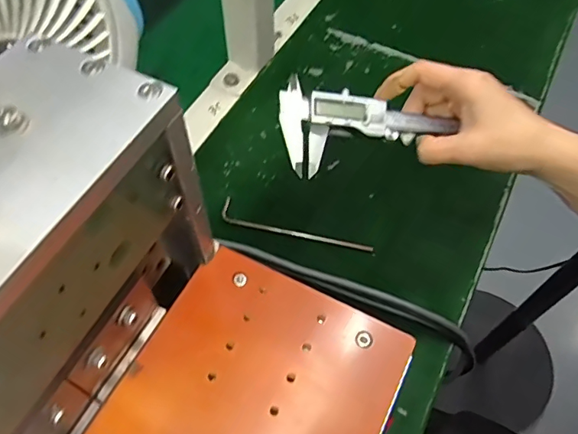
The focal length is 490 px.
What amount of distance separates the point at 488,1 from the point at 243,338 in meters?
0.576

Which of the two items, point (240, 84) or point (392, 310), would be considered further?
point (240, 84)

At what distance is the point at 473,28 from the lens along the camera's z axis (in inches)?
25.56

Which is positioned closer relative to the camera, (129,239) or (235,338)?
(129,239)

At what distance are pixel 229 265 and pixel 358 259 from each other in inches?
6.45

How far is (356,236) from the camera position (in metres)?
0.452

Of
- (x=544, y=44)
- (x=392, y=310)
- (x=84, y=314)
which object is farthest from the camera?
(x=544, y=44)

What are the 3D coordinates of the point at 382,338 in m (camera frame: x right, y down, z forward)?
(0.055, 0.072, 0.288)

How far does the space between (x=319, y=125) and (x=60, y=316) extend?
238 millimetres

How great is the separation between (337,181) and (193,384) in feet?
0.888

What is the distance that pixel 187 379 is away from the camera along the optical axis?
0.273 metres

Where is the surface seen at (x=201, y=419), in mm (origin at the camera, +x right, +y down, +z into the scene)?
(-47, 109, 262)

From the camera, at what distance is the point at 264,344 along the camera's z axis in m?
0.287

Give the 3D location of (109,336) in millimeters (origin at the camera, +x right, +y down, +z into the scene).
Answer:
(-92, 62, 251)

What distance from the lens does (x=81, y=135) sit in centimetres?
20.0

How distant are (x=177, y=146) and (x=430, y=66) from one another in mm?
229

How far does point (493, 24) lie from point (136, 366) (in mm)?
609

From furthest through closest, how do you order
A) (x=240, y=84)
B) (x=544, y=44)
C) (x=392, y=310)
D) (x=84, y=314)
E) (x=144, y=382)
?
(x=544, y=44) → (x=240, y=84) → (x=392, y=310) → (x=144, y=382) → (x=84, y=314)

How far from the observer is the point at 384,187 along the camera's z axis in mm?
478

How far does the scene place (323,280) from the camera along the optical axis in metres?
0.413

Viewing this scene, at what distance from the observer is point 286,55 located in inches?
22.84

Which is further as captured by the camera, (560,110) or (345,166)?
(560,110)

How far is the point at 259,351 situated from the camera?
11.19 inches
